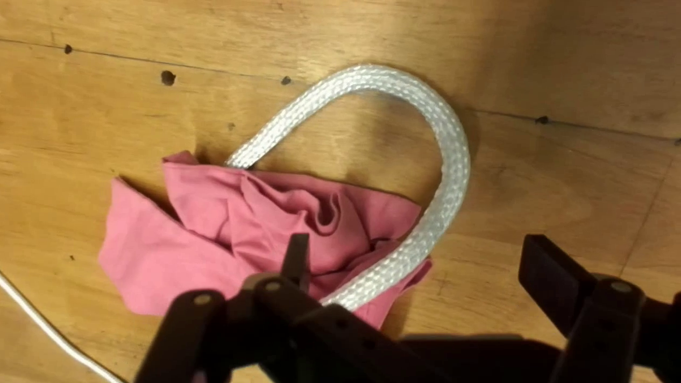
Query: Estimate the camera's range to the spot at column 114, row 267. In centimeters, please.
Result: Approximately 28.8 cm.
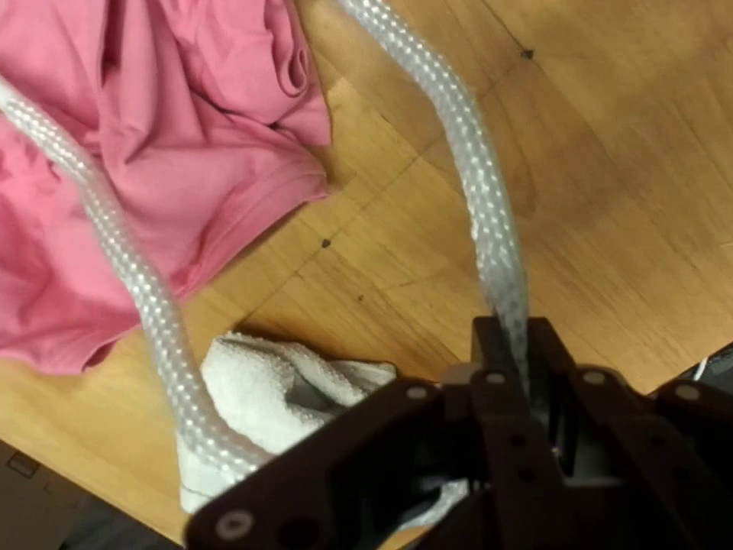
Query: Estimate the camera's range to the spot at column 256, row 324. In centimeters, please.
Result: Approximately 37.2 cm.
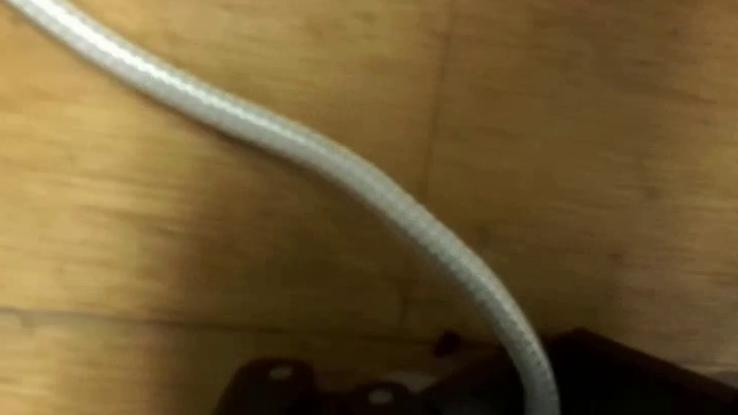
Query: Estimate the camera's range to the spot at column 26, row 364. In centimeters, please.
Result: Approximately 13.8 cm.
